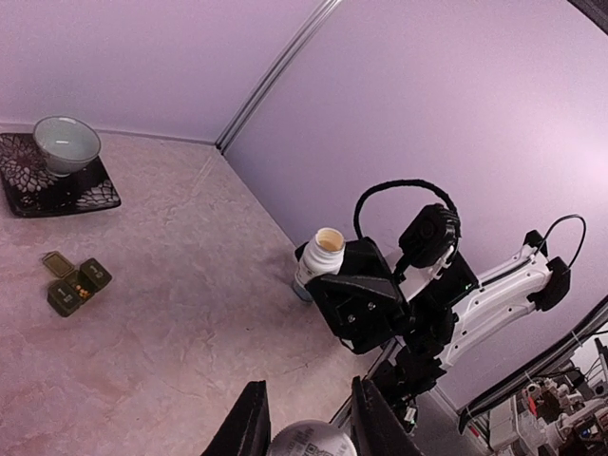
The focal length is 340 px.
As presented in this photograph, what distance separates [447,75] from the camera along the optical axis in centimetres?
66.8

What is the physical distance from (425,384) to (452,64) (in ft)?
2.218

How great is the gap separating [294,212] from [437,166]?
393 millimetres

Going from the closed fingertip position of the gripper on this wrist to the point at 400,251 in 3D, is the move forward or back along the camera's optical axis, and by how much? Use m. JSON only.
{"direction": "forward", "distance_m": 0.212}

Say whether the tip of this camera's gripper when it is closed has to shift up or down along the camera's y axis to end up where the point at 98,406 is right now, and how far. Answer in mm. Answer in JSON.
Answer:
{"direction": "down", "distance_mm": 138}

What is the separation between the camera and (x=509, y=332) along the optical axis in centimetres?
65.0

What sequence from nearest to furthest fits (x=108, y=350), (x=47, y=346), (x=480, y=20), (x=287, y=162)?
(x=47, y=346) → (x=108, y=350) → (x=480, y=20) → (x=287, y=162)

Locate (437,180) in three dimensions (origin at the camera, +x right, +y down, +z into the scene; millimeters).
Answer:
(298, -107, 712)

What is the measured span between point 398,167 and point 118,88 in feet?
2.135

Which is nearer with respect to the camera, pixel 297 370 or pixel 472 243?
pixel 297 370

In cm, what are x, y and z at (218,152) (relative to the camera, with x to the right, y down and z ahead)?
(-24.3, -21.2, 90.2)

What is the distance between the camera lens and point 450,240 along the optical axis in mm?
259

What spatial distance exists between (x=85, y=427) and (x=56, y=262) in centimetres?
20.8

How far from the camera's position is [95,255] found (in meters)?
0.411

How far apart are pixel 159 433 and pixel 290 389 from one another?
0.735 ft

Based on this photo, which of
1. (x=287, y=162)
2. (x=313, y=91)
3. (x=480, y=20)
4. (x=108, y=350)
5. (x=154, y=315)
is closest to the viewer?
(x=108, y=350)

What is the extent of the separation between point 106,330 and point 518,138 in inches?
32.11

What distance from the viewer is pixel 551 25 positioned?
1.706ft

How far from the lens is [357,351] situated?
296mm

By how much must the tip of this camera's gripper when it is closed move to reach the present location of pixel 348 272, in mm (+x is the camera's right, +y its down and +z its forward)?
(37, -12, 201)

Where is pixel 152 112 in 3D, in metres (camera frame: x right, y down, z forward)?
(-0.361, -0.274, 0.706)

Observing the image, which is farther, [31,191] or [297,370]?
[297,370]

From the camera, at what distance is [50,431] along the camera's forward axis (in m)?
0.217

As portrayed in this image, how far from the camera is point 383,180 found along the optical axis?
0.775 m

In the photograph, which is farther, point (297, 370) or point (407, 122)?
point (407, 122)

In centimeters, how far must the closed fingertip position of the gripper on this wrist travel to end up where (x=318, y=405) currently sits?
45.4

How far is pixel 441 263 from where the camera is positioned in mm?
274
